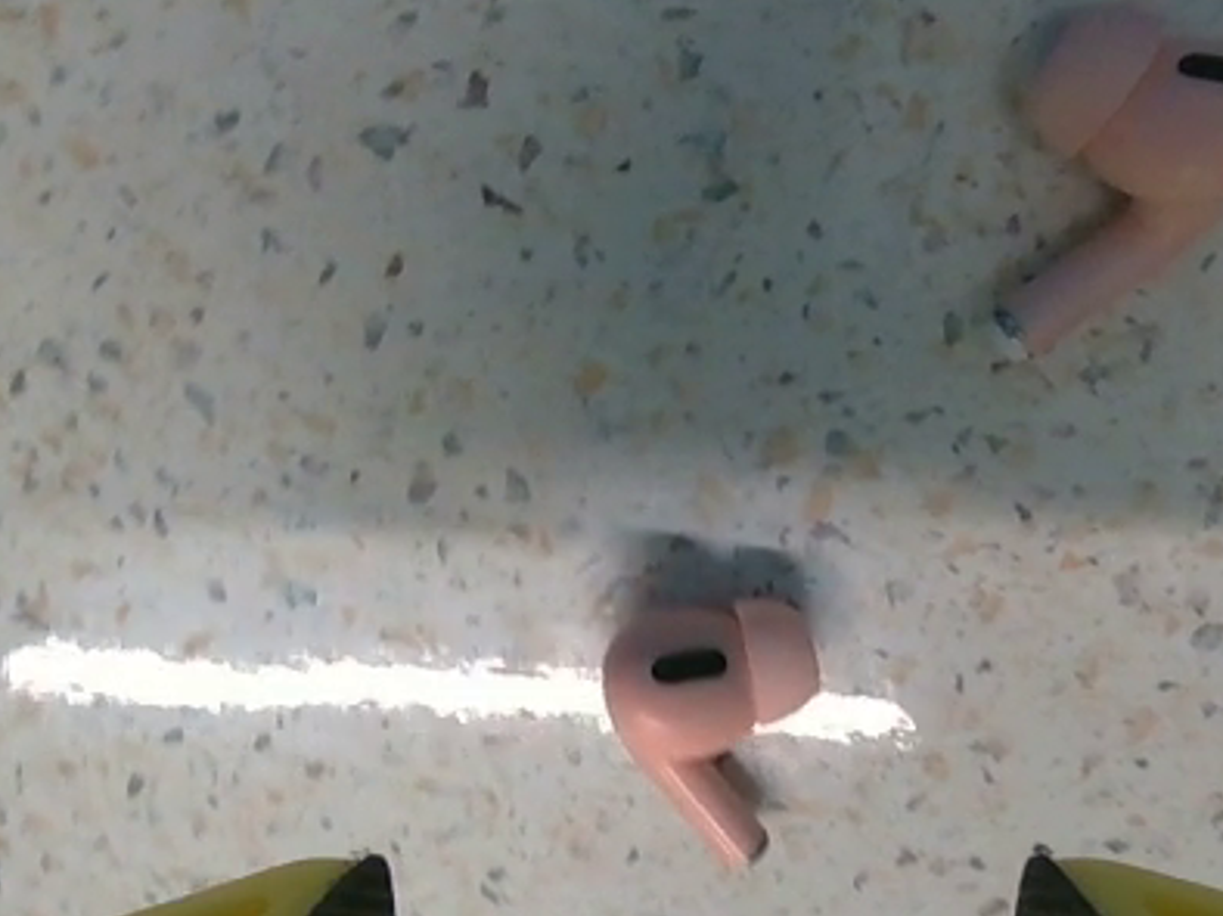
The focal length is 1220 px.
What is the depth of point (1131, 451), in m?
0.122
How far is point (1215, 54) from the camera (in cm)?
10.0
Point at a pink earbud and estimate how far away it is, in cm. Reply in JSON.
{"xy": [1181, 122], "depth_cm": 9.9}
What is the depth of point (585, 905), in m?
0.141
